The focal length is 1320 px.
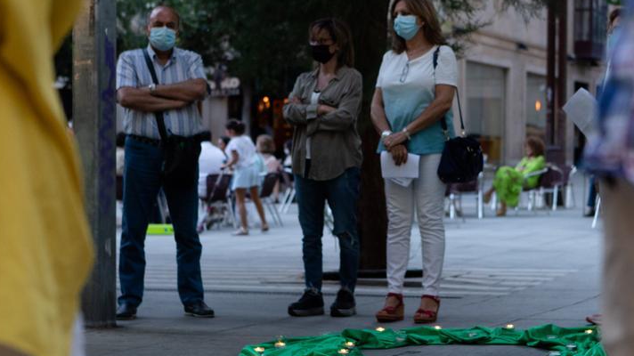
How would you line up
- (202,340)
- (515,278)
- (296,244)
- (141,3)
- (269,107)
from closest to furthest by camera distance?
1. (202,340)
2. (515,278)
3. (296,244)
4. (141,3)
5. (269,107)

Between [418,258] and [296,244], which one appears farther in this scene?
[296,244]

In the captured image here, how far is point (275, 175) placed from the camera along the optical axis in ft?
67.7

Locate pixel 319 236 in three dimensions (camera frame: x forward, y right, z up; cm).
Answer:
(824, 1, -36)

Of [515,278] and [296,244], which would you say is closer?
[515,278]

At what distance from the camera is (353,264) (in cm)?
820

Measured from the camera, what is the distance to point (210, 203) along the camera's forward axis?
63.4 feet

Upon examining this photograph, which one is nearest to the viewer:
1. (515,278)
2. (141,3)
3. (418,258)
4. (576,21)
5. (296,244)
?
(515,278)

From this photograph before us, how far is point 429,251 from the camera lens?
305 inches

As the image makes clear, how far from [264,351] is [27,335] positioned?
4910 millimetres

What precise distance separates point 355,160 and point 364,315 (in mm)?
991

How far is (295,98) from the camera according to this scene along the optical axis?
27.2ft

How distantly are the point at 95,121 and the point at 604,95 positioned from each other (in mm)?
5992

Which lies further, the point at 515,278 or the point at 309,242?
the point at 515,278

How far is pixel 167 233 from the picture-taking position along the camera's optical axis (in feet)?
62.0

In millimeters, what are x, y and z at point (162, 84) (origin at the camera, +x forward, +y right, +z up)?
(7893, -914, 557)

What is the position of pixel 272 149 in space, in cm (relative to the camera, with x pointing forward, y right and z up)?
(2419, -82, 53)

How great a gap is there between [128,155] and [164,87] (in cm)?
49

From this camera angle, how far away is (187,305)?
27.2 feet

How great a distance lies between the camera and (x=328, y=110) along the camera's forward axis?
318 inches

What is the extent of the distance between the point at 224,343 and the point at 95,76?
167 centimetres

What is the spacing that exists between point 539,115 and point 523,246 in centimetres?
3495

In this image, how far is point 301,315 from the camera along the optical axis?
8.28 metres
